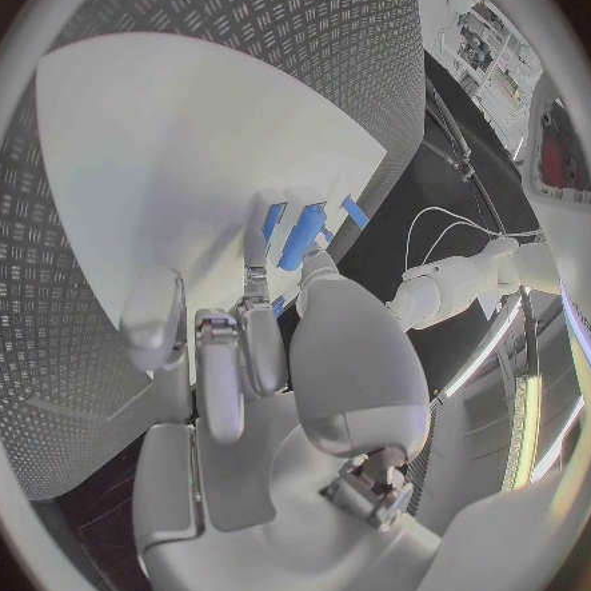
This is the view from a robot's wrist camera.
Along the camera's viewing axis, the blue block at x=302, y=234 is 6.1 inches out.
Pixel x=444, y=334 and pixel x=212, y=218 differ in depth, and the closer of them is pixel x=212, y=218.
Of pixel x=434, y=340 and pixel x=398, y=210, nearest the camera position is pixel x=398, y=210.
Subtracting the depth of pixel x=160, y=159 from that of pixel x=332, y=215 gives 7.9 inches.
The camera sees pixel x=191, y=158 at a depth of 2.5 inches.
The blue block at x=302, y=234 lies at a distance from pixel x=160, y=159 of about 4.7 inches.
